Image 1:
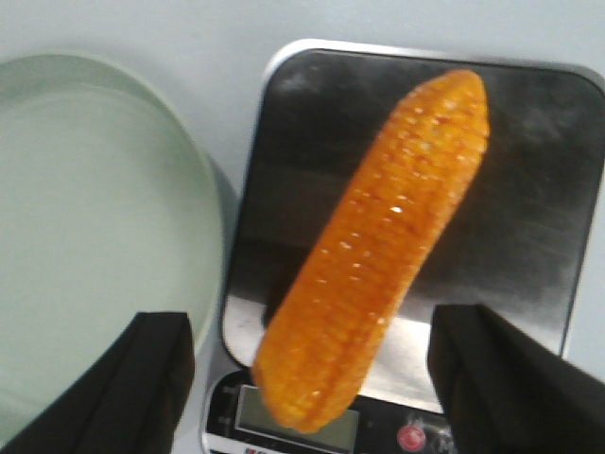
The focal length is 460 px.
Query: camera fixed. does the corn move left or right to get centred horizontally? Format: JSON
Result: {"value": "left"}
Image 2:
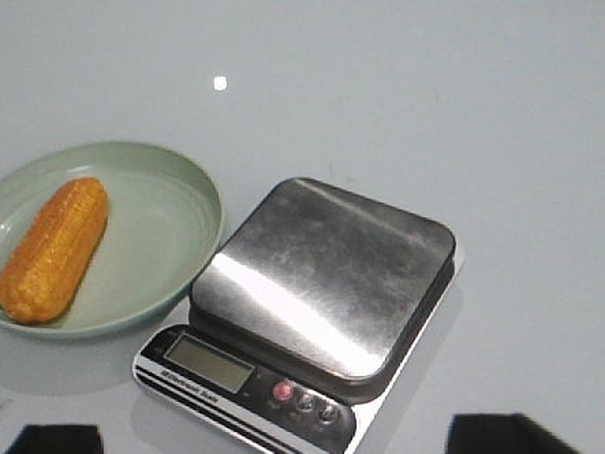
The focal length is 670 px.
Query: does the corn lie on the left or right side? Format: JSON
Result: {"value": "left"}
